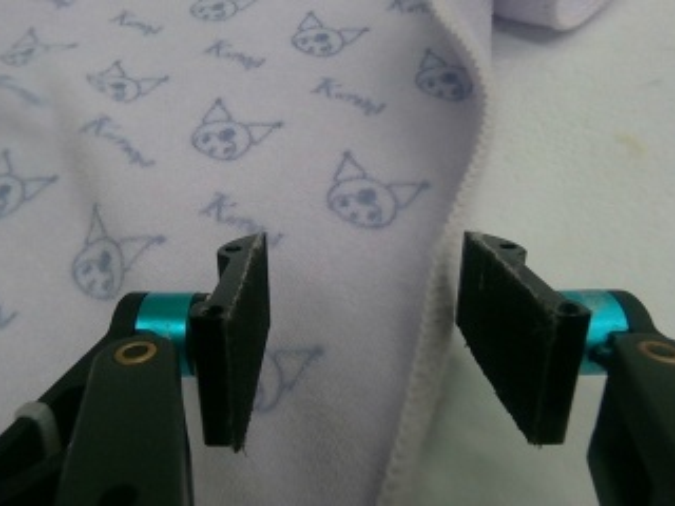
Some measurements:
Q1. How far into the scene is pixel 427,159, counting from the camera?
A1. 12.5 centimeters

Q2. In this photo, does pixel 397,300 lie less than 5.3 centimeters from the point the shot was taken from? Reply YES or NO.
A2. NO

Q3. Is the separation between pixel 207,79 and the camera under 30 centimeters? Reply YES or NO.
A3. YES

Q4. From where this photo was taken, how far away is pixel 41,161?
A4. 14.2 centimeters

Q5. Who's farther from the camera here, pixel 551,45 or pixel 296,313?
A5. pixel 551,45

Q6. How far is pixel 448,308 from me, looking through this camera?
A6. 9.6 centimeters

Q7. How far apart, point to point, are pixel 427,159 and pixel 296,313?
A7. 5.5 centimeters

